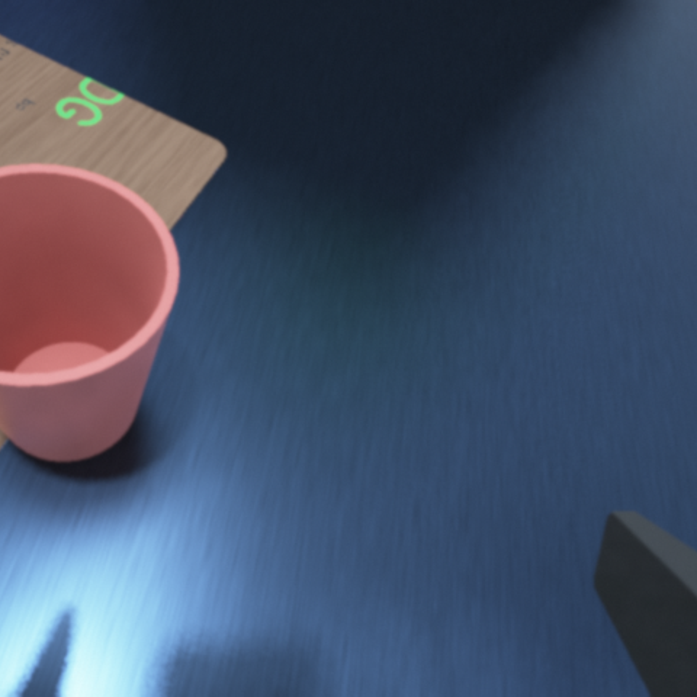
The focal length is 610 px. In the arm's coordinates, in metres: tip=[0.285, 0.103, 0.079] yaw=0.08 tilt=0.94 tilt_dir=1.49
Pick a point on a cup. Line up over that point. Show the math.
Cup: pixel (38, 301)
Going straight down, the gripper lands at: (204, 627)
Gap right in the picture ≈ -0.065 m
Gap up in the picture ≈ 0.100 m
Picture right, in the arm's axes = (cos(yaw), sin(yaw)) = (cos(0.08), sin(0.08)) = (0.997, 0.080)
Picture up, in the arm's axes = (-sin(yaw), cos(yaw)) = (-0.080, 0.997)
Move = gap right × picture right + gap up × picture up = -0.065 × (0.997, 0.080) + 0.100 × (-0.080, 0.997) = (-0.073, 0.095) m
Target = tip + move = (0.285, 0.103) + (-0.073, 0.095) = (0.212, 0.198) m
Length of the move = √((-0.073)² + 0.095²) = 0.120 m
Lined up already (within 0.02 m)? 0.120 ≥ 0.02, so no
